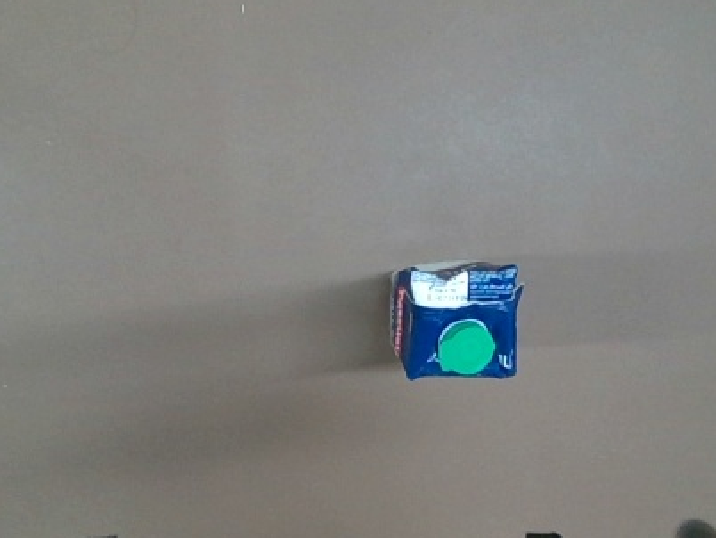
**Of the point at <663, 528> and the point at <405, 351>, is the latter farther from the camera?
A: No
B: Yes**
A

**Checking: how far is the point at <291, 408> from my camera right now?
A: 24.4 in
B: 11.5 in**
A

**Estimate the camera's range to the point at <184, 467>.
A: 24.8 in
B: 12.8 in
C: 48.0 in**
A

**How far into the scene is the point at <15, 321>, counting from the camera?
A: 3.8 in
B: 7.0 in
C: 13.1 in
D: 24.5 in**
D

